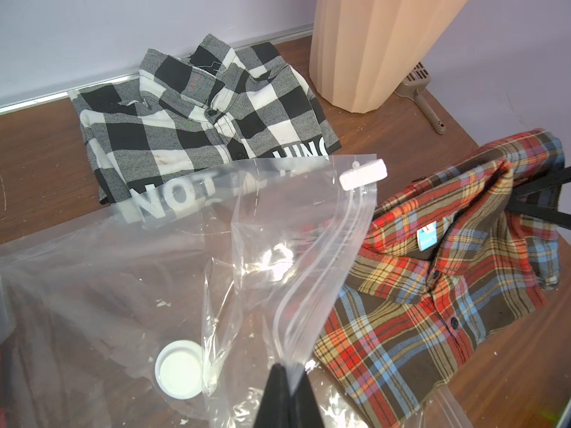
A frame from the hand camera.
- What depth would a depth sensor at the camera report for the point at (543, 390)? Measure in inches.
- 12 inches
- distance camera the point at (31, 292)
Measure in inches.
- 9 inches
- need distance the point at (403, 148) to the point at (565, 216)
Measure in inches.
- 10 inches
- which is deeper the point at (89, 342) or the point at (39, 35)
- The point at (39, 35)
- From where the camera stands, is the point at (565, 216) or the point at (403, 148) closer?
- The point at (565, 216)
